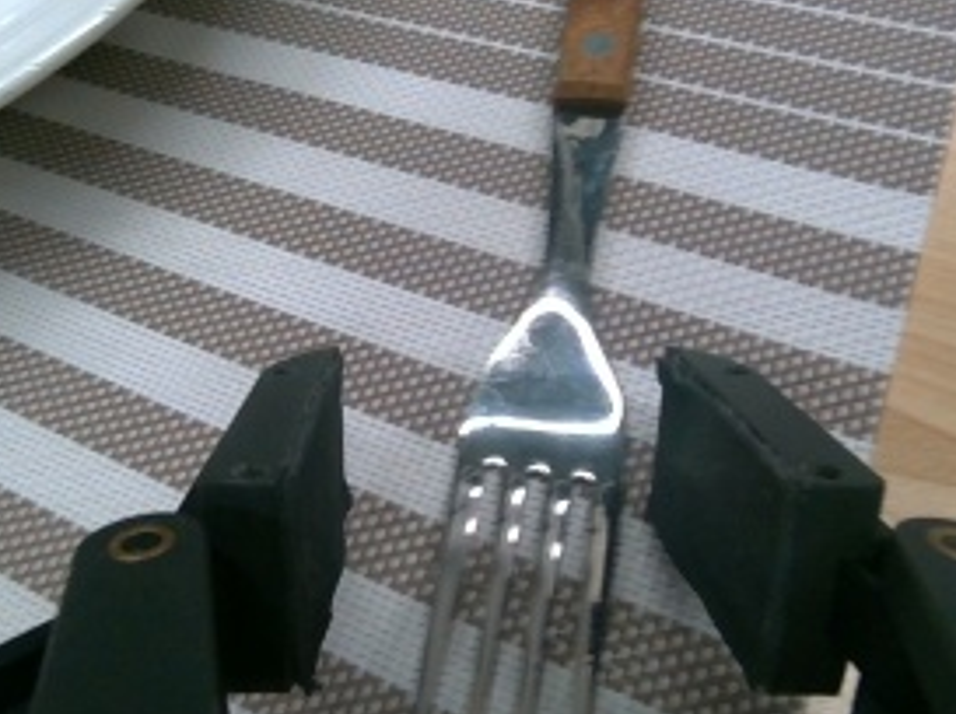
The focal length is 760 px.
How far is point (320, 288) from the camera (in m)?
0.129
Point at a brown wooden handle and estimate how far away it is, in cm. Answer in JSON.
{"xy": [604, 8], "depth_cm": 13.9}
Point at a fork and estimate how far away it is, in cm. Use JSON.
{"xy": [537, 491], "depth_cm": 9.7}
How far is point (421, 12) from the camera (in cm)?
15.4
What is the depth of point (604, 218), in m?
0.127
